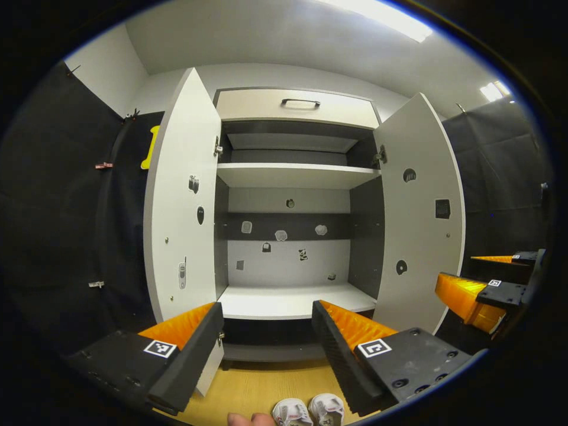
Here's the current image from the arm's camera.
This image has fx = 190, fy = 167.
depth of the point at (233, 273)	70.0 cm
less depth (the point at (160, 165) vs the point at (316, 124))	the point at (160, 165)
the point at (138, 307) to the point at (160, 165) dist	99.1 cm
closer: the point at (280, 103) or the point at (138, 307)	the point at (280, 103)
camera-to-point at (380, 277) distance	47.9 cm
